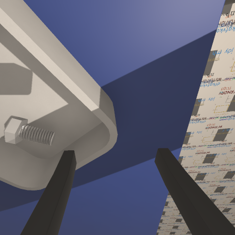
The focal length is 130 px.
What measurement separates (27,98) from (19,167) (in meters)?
0.109

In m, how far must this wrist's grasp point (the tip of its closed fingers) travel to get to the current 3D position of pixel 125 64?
0.098

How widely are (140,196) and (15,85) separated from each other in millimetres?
330

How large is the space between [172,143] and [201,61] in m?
0.122

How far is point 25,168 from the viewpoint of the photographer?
0.180 meters

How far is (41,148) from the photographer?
0.635 feet

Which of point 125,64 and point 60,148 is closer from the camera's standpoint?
point 125,64

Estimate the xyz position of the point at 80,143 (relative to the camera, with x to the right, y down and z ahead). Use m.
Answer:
(-0.054, 0.037, 0.175)

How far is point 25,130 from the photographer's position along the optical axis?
0.489 feet

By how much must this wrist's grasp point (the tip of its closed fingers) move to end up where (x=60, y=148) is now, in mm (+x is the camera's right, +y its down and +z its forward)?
(-92, 18, 90)

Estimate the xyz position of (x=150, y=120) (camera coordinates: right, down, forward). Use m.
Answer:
(0.045, 0.005, 0.189)

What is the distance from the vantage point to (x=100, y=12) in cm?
11.5

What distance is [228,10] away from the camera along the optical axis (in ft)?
2.614

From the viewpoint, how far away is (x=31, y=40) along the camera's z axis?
0.076 meters

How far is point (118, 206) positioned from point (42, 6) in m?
0.405

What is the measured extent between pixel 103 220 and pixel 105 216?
0.032 m

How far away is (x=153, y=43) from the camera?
135mm

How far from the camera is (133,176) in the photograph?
0.857ft

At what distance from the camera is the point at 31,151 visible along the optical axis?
0.641ft

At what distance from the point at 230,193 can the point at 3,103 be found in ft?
9.006

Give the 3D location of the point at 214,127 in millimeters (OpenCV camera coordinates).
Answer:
(858, 92, 1278)
